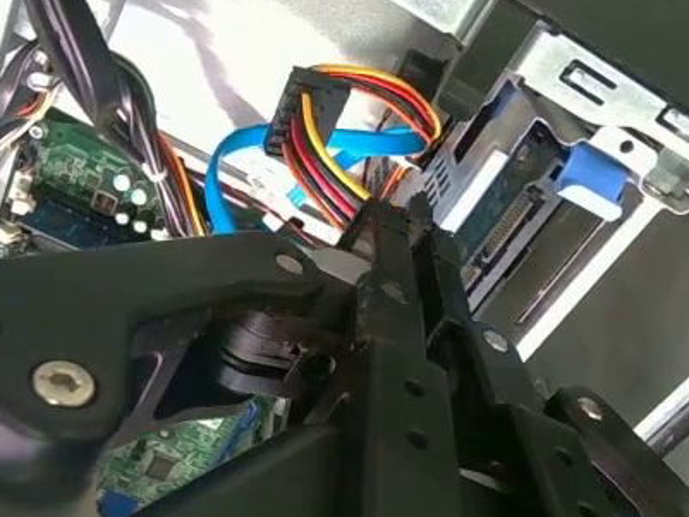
The spot at pixel <268, 469> is at a depth of 75mm.
The distance from the camera to the spot at pixel <392, 406> is 84mm.
The depth of the spot at pixel <71, 284> is 83mm.
From the camera, the spot at pixel <655, 143> is more distant than the spot at pixel <23, 500> by 99mm.
